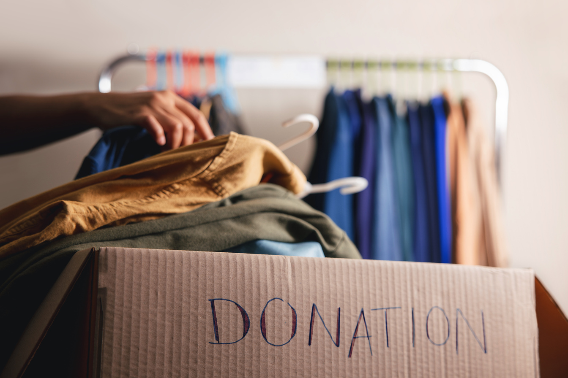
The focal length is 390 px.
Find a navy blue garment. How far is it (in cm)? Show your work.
Pixel: (442, 179)
Edges: (438, 95), (446, 262)
Size in the image = √((446 − 438)² + (262 − 95)²) = 167 px
Physical size ≈ 41.0 cm
Distance from the camera = focal length × physical size / size in the image = 390 × 41.0 / 167 = 95.7 cm
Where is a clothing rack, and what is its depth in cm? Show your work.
Pixel: (333, 63)
Edges: (106, 66), (506, 92)
Size in the image = √((506 − 106)² + (92 − 66)²) = 401 px
Physical size ≈ 111.1 cm
Distance from the camera = focal length × physical size / size in the image = 390 × 111.1 / 401 = 108.1 cm
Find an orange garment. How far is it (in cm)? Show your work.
Pixel: (463, 192)
Edges: (446, 93), (471, 263)
Size in the image = √((471 − 446)² + (263 − 93)²) = 172 px
Physical size ≈ 41.6 cm
Distance from the camera = focal length × physical size / size in the image = 390 × 41.6 / 172 = 94.3 cm
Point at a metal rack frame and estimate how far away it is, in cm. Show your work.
Pixel: (390, 64)
Edges: (112, 62), (506, 93)
Size in the image = √((506 − 112)² + (93 − 62)²) = 395 px
Physical size ≈ 108.8 cm
Distance from the camera = focal length × physical size / size in the image = 390 × 108.8 / 395 = 107.4 cm
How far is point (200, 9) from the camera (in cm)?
128.5
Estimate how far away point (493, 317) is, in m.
0.47
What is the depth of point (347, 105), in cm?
101.0
